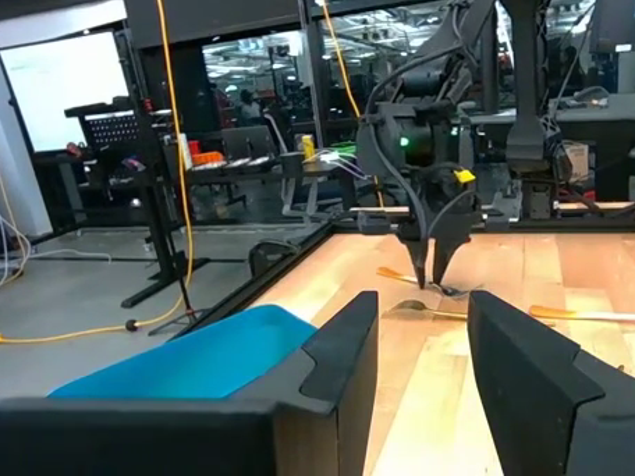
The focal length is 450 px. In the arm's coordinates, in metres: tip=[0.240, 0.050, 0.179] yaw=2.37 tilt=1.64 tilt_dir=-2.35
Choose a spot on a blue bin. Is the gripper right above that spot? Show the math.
Blue bin: pixel (206, 363)
Spot straight below the gripper: below the image
Error right in the image ~ -0.189 m
Error up in the image ~ 0.270 m
Image right, in the arm's axes = (cos(yaw), sin(yaw)) = (cos(2.37), sin(2.37)) = (-0.717, 0.697)
Image up, in the arm's axes = (-sin(yaw), cos(yaw)) = (-0.697, -0.717)
Move = error right * image right + error up * image up = -0.189 * (-0.717, 0.697) + 0.270 * (-0.697, -0.717) = (-0.053, -0.325) m
Goal = tip + move = (0.240, 0.050) + (-0.053, -0.325) = (0.187, -0.275) m
Distance to move = sqrt((-0.053)**2 + (-0.325)**2) = 0.329 m
Lined up (within 0.02 m)? 0.329 >= 0.02, so no
